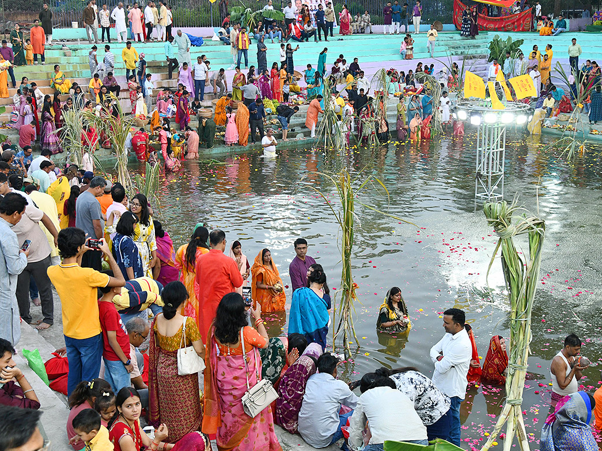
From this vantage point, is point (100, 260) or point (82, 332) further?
point (100, 260)

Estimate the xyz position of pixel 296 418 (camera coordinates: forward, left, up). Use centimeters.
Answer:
(508, 4, -149)

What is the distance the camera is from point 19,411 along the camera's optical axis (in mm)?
2176

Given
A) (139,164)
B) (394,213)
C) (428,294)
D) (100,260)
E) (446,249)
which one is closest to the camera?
(100,260)

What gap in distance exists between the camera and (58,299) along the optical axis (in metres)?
6.97

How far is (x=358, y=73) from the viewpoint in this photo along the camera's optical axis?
20.2 m

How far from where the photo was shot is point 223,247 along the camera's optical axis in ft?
18.0

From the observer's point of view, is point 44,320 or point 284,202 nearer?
point 44,320

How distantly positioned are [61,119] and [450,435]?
12.0m

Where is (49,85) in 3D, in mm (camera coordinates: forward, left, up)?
(17290, 6638, 3708)

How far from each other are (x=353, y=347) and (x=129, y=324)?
2.29 metres

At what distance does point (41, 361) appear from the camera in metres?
5.16

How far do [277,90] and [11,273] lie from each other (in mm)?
15187

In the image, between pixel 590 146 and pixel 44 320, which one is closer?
pixel 44 320

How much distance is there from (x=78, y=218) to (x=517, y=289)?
469 centimetres

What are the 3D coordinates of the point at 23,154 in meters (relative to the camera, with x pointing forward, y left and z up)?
(11.24, 4.76, 1.22)

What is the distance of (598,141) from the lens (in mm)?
17306

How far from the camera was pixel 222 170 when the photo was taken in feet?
47.6

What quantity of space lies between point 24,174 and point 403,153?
9.14 meters

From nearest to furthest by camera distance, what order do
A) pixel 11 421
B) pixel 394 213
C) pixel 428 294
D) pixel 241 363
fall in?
pixel 11 421, pixel 241 363, pixel 428 294, pixel 394 213

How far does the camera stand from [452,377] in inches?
194

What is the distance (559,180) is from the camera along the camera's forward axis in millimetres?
12867

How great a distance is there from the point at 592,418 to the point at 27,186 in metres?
5.54
